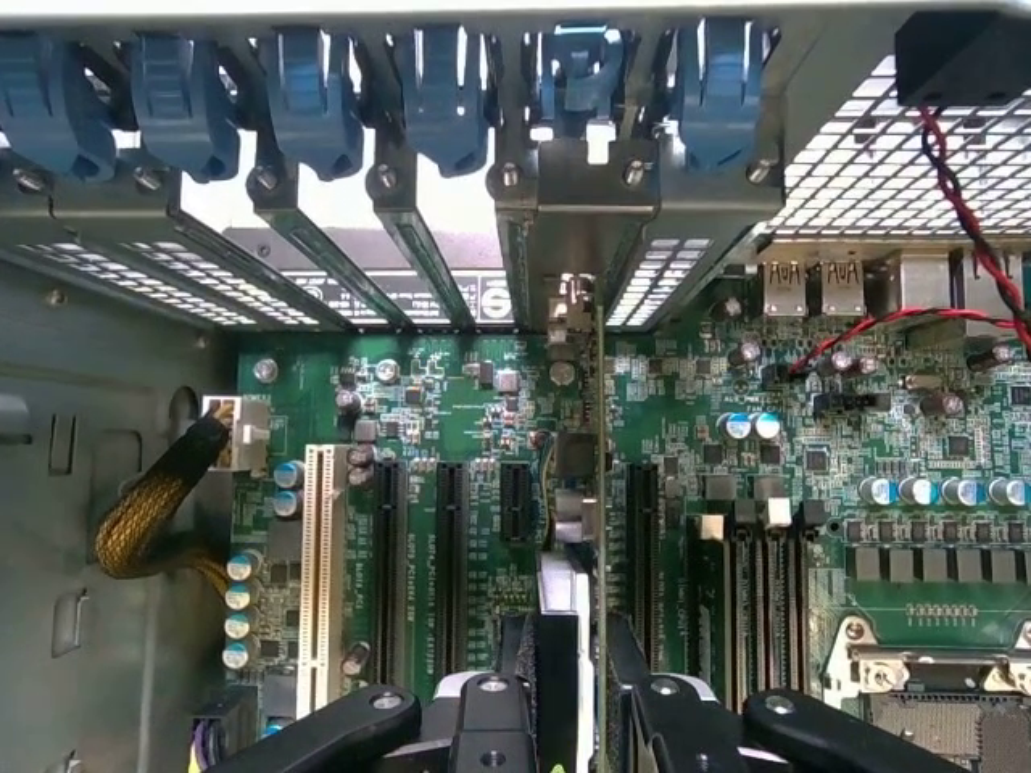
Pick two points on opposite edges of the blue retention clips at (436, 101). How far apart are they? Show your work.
Real size ≈ 1.2 cm
Endpoints: (405, 104), (483, 97)
Size in the image = sqrt((483 - 405)^2 + (104 - 97)^2) = 78 px
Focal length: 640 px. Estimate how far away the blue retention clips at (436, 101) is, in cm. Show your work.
Depth = focal length * real size / size in the image = 640 * 1.2 / 78 = 9.8 cm
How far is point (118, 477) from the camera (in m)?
0.17
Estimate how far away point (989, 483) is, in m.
0.20
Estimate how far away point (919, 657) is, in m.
0.19
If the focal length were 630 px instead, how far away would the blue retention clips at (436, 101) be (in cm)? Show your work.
Depth = focal length * real size / size in the image = 630 * 1.2 / 78 = 9.7 cm
